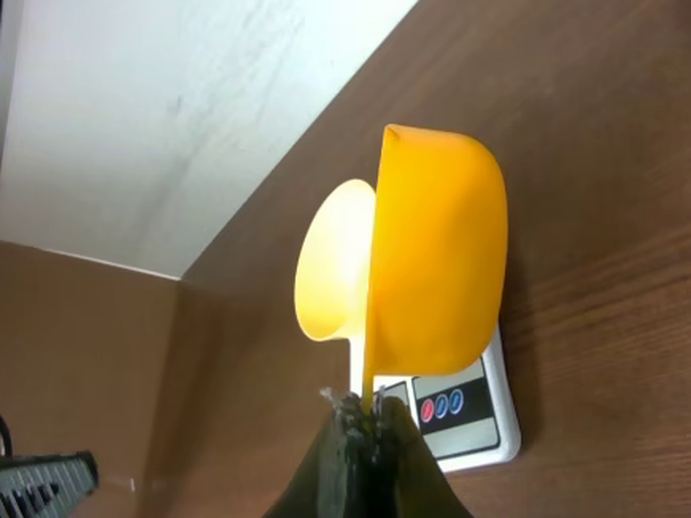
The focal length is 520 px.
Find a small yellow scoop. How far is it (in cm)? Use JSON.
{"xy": [401, 269], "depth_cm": 10.4}
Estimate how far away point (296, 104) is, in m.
0.711
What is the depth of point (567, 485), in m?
0.268
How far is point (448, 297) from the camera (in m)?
0.105
